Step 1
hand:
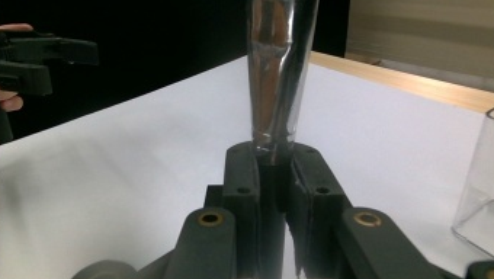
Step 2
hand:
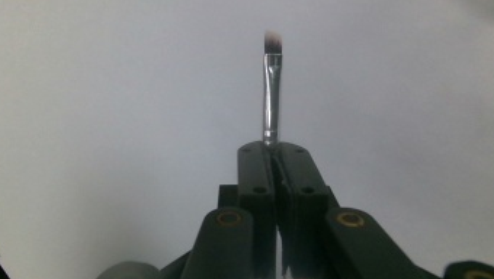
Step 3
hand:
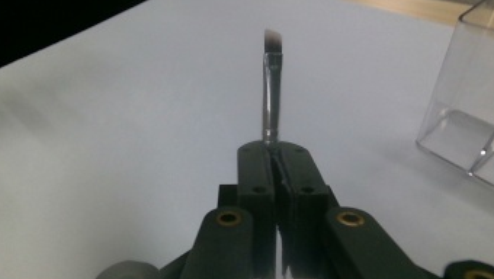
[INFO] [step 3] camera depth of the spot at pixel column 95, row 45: 446mm
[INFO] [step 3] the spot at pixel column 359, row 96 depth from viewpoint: 294mm
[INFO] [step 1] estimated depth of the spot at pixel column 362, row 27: 1666mm
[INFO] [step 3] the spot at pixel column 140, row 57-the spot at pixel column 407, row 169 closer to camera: the spot at pixel column 407, row 169
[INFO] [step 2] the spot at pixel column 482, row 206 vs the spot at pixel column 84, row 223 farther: the spot at pixel column 84, row 223
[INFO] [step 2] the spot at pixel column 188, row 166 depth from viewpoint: 179mm
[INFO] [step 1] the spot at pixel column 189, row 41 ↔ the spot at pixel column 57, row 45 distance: 682mm
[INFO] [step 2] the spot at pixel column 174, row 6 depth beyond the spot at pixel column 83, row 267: 29mm
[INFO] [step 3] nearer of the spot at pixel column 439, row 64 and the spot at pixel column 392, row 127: the spot at pixel column 392, row 127
